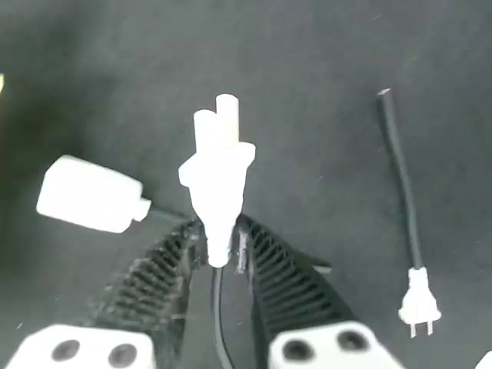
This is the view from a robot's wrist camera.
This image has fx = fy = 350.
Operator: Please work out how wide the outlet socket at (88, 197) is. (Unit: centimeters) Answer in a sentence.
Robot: In reality, the outlet socket at (88, 197) is 3.6 cm wide.
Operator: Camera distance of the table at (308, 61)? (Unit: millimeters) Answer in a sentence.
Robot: In camera coordinates, the table at (308, 61) has a depth of 187 mm.
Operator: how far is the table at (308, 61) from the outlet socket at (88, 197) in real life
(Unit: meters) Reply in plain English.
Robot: Straight-line distance, the outlet socket at (88, 197) to the table at (308, 61): 0.141 m.
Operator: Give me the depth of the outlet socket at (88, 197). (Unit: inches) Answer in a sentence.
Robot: The outlet socket at (88, 197) has a depth from the camera of 7.6 in.
